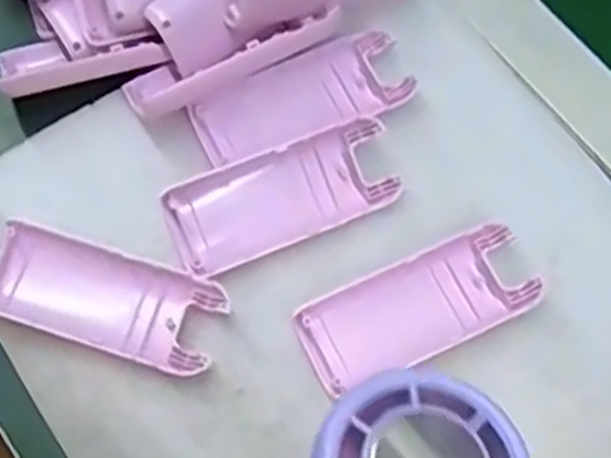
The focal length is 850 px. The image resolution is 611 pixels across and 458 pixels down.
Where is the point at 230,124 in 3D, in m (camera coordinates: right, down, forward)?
(-0.036, -0.051, 0.414)

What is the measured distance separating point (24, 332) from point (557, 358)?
0.758 feet

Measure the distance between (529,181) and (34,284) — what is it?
0.23m

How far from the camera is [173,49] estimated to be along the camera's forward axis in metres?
0.39

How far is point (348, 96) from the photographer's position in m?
0.41

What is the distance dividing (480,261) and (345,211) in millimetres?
64

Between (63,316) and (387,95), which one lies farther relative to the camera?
(387,95)

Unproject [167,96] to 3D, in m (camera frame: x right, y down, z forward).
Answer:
(-0.062, -0.059, 0.380)

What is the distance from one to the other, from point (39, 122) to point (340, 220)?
152 millimetres

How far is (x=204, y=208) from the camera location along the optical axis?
1.244 feet

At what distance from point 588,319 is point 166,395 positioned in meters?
0.19

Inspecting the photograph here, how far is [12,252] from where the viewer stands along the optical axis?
37.0 centimetres

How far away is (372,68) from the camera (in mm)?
416

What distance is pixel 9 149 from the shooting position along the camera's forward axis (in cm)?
39.9

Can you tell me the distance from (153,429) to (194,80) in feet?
0.51

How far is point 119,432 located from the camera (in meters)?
0.36

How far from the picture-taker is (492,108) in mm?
413

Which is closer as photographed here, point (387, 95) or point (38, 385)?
point (38, 385)

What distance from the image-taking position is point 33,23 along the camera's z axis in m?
0.42

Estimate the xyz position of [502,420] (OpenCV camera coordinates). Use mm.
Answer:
(52, 50, 226)
